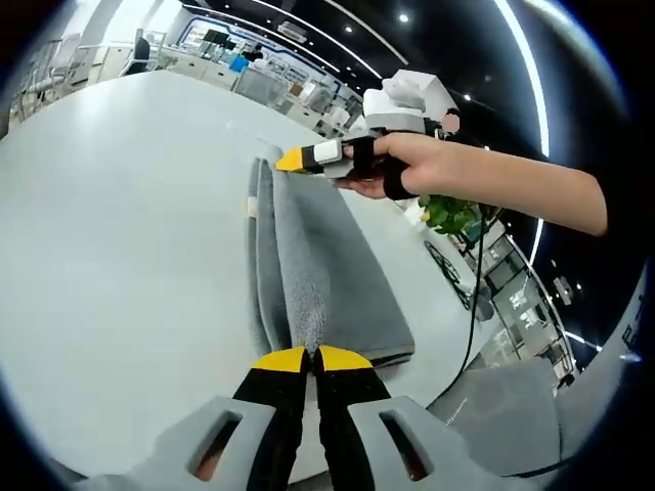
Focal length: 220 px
Prompt: does pixel (378, 255) sit closer to the lens than the green plant at (450, 213) does
Response: Yes

Prompt: does pixel (464, 278) sit closer to the lens than the small white tag at (252, 207) does
Response: No

Prompt: does pixel (417, 213) sit closer to the lens than pixel (362, 152) does
Response: No

Prompt: does pixel (388, 235) sit closer to the lens than pixel (195, 370) does
Response: No

Prompt: Depth estimate for pixel (296, 305), please. [inches]
Response: Depth: 5.3 inches.

